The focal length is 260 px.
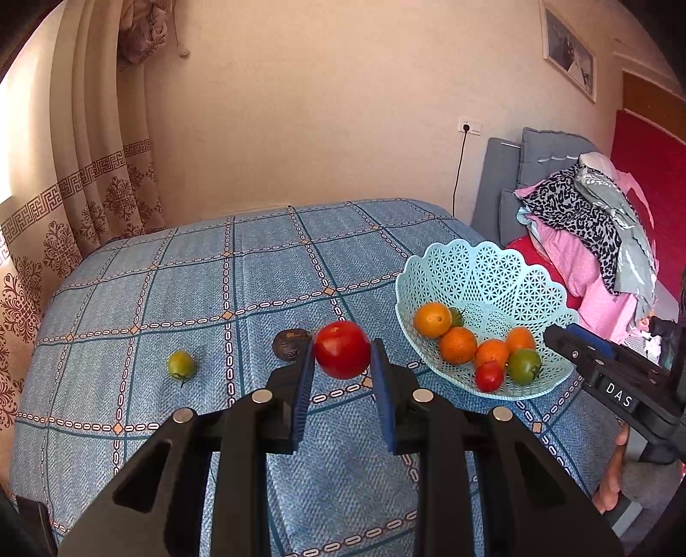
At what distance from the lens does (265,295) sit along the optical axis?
313mm

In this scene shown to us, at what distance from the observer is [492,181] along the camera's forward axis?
128.9cm

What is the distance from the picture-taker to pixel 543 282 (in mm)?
260

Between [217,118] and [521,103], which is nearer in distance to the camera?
[217,118]

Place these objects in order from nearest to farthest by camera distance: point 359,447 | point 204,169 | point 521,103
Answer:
point 359,447 < point 204,169 < point 521,103

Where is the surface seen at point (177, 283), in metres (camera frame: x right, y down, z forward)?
(-0.227, 0.003, 0.319)

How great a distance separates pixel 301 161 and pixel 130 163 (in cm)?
73.9

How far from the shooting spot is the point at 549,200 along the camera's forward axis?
1.063m

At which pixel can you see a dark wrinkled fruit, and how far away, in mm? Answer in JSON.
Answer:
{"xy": [292, 343], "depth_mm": 233}

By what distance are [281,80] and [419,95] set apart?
2.120 feet

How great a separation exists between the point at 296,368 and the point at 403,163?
1301 millimetres

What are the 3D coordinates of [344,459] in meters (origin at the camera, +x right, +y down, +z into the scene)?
(0.003, 0.139, 0.173)

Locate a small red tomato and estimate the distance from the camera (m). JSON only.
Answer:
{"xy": [489, 376], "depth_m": 0.188}

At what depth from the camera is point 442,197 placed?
137.1cm

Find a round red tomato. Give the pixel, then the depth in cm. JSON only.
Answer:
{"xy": [342, 350], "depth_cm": 12.0}

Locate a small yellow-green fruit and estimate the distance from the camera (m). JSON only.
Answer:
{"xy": [181, 364], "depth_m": 0.208}

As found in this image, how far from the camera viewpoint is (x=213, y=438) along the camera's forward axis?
6.5 centimetres

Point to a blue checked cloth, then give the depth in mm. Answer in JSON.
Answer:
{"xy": [257, 274], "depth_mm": 344}

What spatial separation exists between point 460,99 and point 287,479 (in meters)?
1.565

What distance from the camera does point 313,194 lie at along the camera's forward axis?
116.4cm

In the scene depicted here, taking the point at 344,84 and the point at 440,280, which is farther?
the point at 344,84

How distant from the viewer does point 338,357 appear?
0.120 meters
